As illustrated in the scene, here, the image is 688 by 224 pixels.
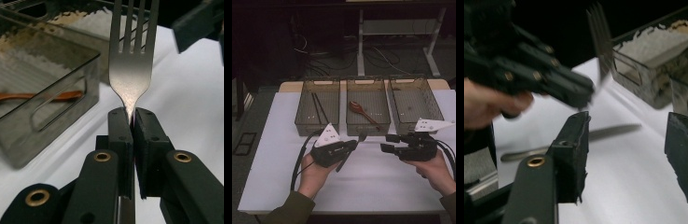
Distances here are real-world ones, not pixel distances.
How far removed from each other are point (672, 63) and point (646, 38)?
170mm

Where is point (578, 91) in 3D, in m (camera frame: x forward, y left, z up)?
(0.175, -0.003, 0.017)

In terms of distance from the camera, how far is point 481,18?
0.186 meters

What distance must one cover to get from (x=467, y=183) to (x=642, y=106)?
4.403 feet

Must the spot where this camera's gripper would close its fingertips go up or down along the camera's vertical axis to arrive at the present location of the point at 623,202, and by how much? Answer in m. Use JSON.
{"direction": "down", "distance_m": 0.093}

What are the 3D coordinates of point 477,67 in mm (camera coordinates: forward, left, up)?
(188, 83, 38)

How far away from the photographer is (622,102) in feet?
1.169

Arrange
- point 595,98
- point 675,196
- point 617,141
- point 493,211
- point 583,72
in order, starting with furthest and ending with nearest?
point 583,72 > point 595,98 > point 617,141 > point 675,196 > point 493,211

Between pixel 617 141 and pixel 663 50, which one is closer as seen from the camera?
pixel 617 141

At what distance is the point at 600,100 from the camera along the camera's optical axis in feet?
1.269

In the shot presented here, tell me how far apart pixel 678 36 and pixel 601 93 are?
22.8 centimetres

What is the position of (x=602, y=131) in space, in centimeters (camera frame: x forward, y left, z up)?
(31.2, -4.2, -3.0)

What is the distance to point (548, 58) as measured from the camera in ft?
0.681

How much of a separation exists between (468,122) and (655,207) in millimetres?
229

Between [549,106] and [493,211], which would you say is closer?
[493,211]

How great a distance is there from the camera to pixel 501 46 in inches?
8.03

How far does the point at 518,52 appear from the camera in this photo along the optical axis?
0.213 meters

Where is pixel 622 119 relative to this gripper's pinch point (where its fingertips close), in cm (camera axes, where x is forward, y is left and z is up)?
(21.1, -4.9, -0.6)

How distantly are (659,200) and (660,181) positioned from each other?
0.022 m

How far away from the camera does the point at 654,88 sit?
0.923ft

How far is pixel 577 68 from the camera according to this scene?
0.541 meters

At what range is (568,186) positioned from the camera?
7.3 centimetres

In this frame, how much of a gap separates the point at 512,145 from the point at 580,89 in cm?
24.2

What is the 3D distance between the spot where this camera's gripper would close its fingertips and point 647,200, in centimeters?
14.1

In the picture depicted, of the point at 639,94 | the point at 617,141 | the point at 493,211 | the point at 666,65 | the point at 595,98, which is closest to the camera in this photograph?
the point at 493,211

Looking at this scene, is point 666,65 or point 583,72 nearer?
point 666,65

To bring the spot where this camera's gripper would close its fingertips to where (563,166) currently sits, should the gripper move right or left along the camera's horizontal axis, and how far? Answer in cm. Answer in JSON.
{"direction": "left", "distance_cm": 3.0}
